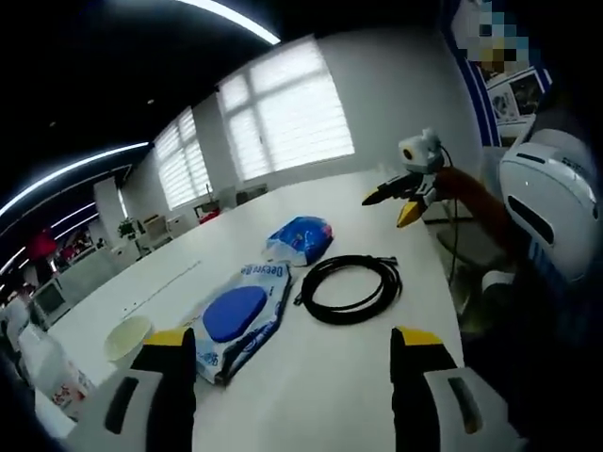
Query: Is the spot at (x=203, y=334) in front of the spot at (x=265, y=123), as seen from the camera? Return JSON.
Result: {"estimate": true}
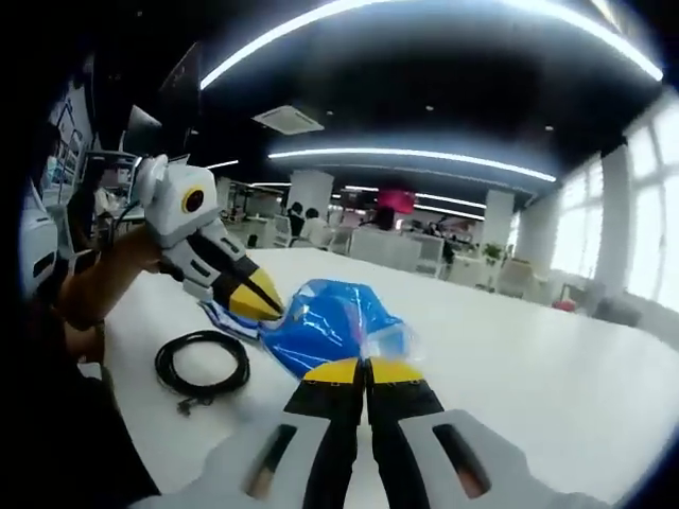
Query: Is the spot at (x=452, y=268) in front of the spot at (x=392, y=411), as seen from the camera? Return JSON.
Result: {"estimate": false}
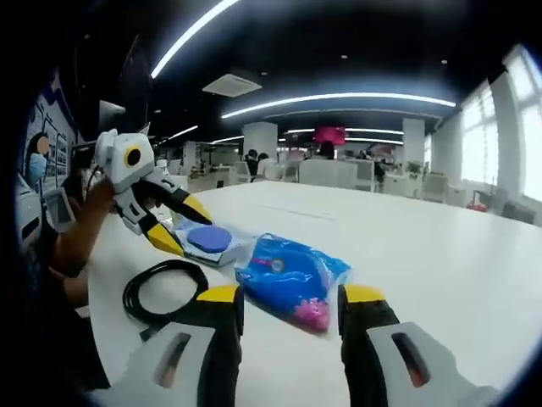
Query: Is the spot at (x=343, y=195) in front of the spot at (x=402, y=292), as seen from the camera? Return JSON.
Result: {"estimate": false}
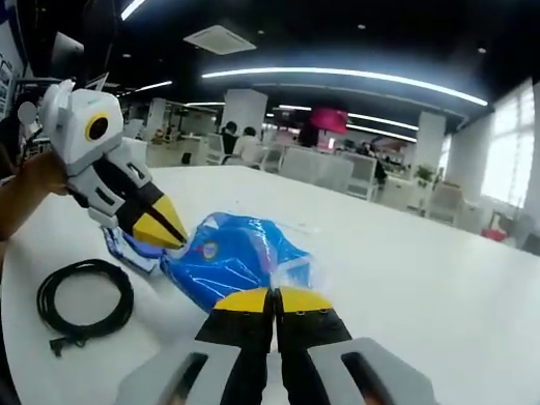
Query: Is the spot at (x=266, y=234) in front of the spot at (x=320, y=22), as seen from the camera? Return JSON.
Result: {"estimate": true}
